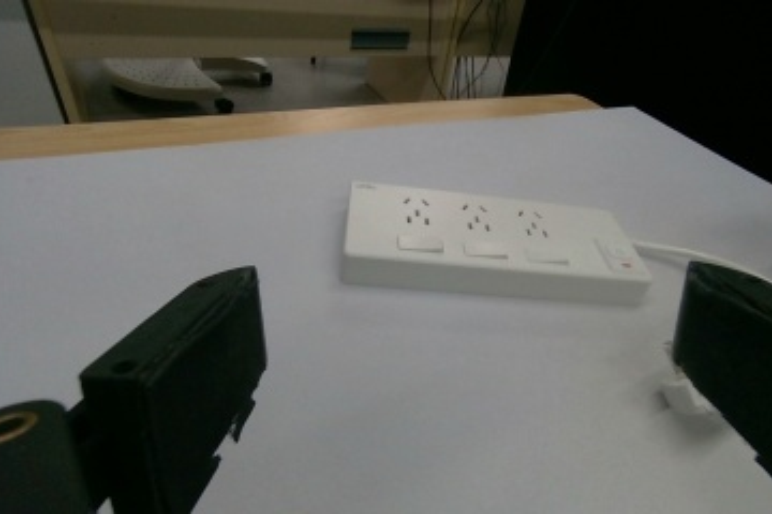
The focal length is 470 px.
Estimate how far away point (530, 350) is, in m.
0.285
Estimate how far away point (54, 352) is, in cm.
22.8
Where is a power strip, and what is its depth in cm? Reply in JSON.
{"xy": [432, 240], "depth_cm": 30.7}
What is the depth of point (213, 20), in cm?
126.2
